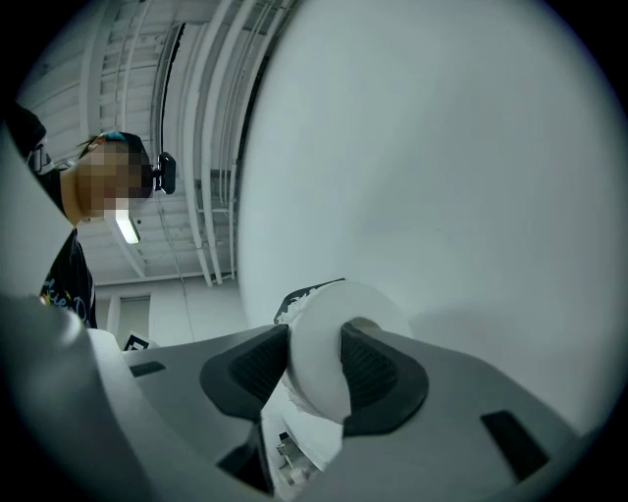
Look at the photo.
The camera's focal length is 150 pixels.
The point at (433, 225) from the point at (359, 243), distance? Report lengths in inches. No need to be exact. Leave out the unit.
4
The point at (293, 261) from the point at (303, 238), distance? Report lengths in inches. No need to be exact. Leave out the unit.
3
The point at (252, 156) from the point at (208, 232), distance? Report lengths in inches. No need to be exact. Leave out the unit.
48
Depth of the point at (293, 261) from the viewer? Report lengths in inches. No need to be exact. Leave out the unit.
15
Tell me the distance between the camera and the point at (303, 238). Report lengths in inches. No need to be exact. Leave out the unit.
13
what is distance of the point at (252, 156) to the camera
Report lengths in inches. No need to be exact. Leave out the unit.
33
Looking at this photo, what's the depth of the point at (359, 243)? Report lengths in inches. No need to be exact. Leave out the unit.
8
Tell me the distance from the viewpoint to the point at (423, 329). Report lengths in inches. No need to be exact. Leave out the unit.
5
